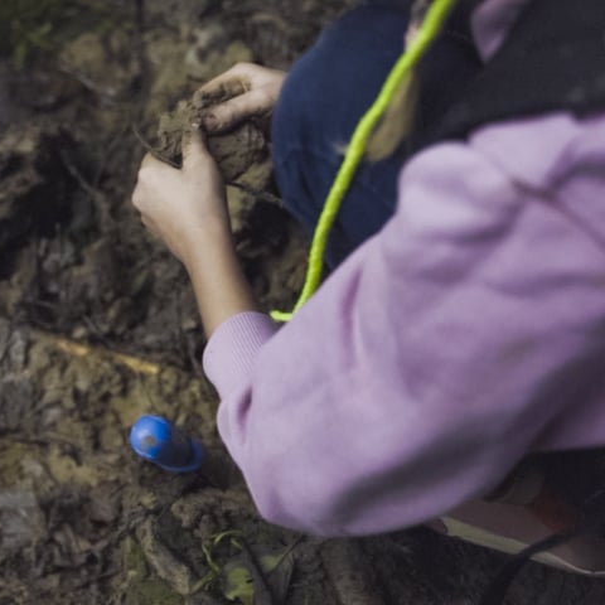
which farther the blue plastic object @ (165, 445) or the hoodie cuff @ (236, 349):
the blue plastic object
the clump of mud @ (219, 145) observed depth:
1.23 meters
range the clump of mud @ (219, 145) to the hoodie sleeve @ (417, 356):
0.45 meters
